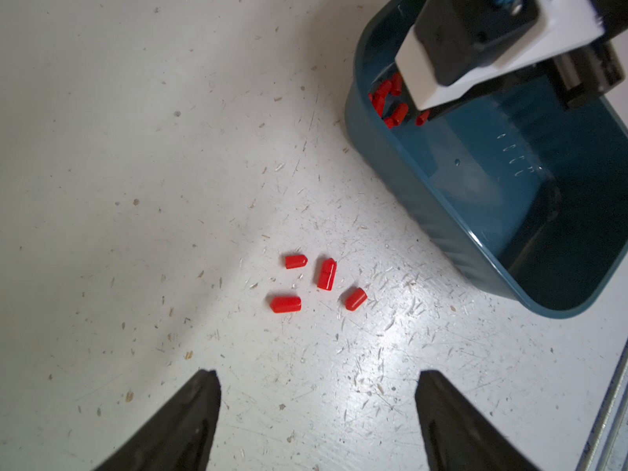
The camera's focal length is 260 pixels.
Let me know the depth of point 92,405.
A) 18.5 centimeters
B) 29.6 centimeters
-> A) 18.5 centimeters
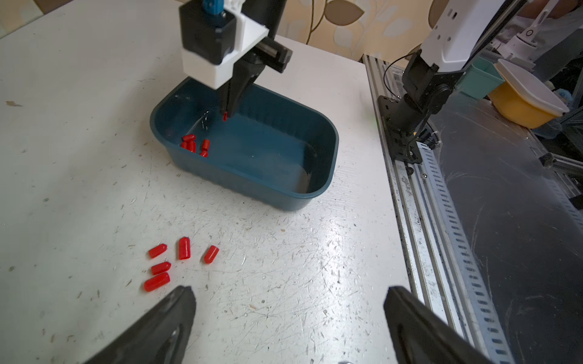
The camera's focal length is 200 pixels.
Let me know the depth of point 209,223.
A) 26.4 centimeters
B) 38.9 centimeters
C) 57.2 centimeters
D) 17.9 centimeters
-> A) 26.4 centimeters
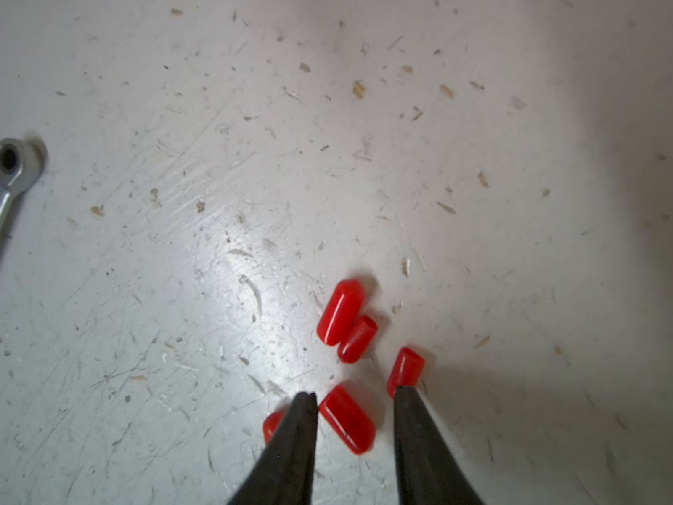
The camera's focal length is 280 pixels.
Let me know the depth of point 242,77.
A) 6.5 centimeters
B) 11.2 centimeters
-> B) 11.2 centimeters
